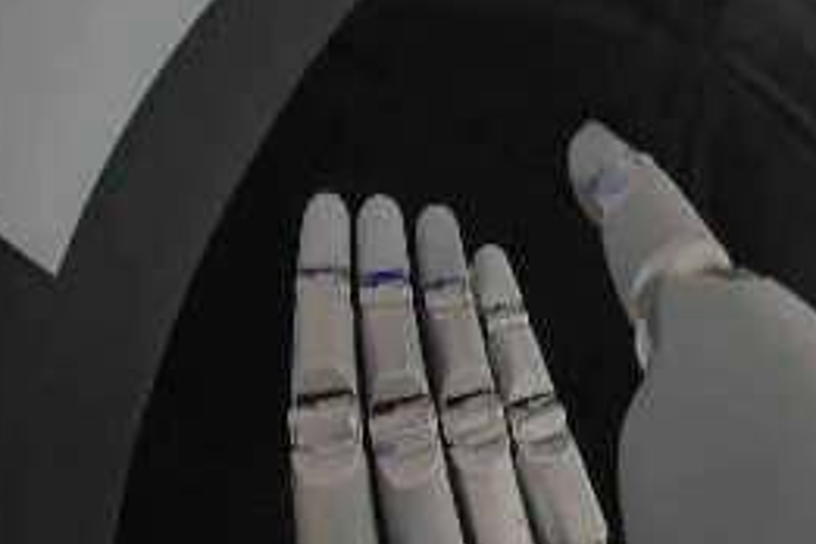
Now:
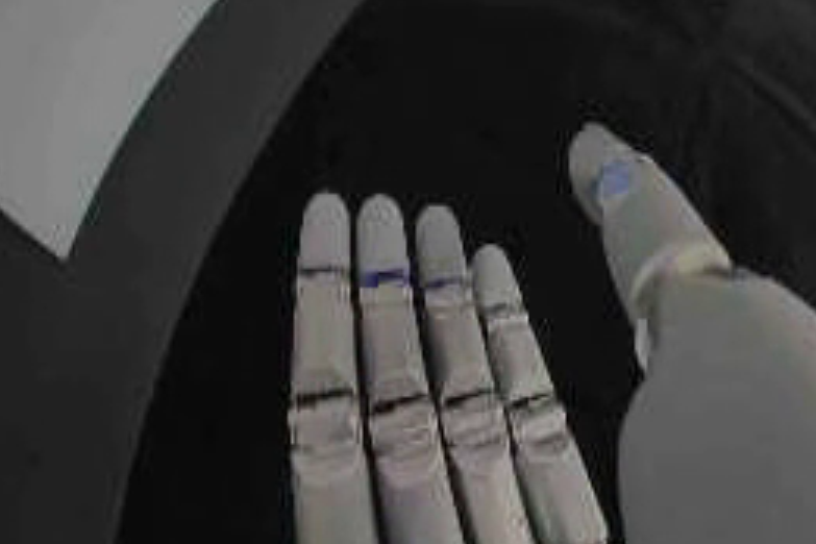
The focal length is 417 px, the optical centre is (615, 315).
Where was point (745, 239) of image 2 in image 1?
[744, 239]
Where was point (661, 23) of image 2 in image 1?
[658, 24]
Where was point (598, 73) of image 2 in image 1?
[596, 74]
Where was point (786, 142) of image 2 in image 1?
[784, 142]
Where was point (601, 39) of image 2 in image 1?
[599, 39]
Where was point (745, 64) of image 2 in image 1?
[743, 64]
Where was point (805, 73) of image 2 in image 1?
[802, 73]
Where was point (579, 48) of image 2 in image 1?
[577, 49]
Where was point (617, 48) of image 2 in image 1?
[615, 49]
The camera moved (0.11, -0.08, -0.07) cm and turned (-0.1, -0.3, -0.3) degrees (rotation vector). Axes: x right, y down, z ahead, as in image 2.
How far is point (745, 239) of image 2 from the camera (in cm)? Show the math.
Same point in image 1: (744, 239)
Lens distortion: too large to triangulate
Depth by eye ≈ 82.4 cm
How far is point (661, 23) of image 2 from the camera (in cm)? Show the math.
Same point in image 1: (658, 24)
Lens distortion: too large to triangulate
Depth by eye ≈ 86.2 cm
